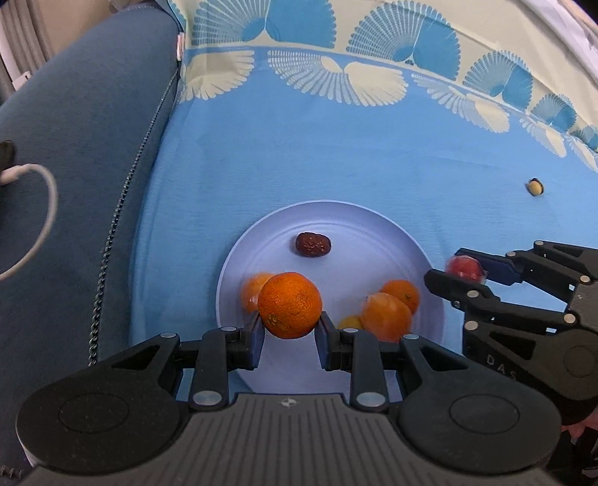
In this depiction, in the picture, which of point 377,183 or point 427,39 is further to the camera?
point 427,39

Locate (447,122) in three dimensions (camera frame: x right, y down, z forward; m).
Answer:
(0.284, -0.229, 0.410)

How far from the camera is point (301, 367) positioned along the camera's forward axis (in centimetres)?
21.0

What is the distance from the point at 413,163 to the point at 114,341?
0.401 metres

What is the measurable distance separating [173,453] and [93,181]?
22.5cm

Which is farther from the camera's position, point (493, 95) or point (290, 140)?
point (493, 95)

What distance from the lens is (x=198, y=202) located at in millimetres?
280

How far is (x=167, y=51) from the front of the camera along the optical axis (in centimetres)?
32.6

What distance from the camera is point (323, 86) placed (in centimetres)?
41.8

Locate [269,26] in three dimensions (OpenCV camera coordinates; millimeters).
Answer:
(-39, -403, 384)

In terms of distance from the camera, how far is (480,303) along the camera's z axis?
0.125m

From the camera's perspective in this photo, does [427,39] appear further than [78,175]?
Yes

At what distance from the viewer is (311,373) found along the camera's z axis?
20.8 centimetres

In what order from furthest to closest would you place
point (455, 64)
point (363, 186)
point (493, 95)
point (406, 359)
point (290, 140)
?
point (493, 95), point (455, 64), point (290, 140), point (363, 186), point (406, 359)

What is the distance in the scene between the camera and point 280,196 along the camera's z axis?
0.981 ft

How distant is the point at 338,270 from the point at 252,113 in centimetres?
26.6

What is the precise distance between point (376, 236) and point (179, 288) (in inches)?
7.60

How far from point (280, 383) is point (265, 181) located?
21.1 centimetres

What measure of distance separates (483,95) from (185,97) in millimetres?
682

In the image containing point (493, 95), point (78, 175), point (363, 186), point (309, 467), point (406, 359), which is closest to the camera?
point (309, 467)

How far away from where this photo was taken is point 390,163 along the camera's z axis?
342 millimetres

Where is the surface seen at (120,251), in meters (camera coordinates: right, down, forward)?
(-0.155, 0.003, 0.218)

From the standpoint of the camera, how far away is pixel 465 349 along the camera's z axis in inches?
4.46
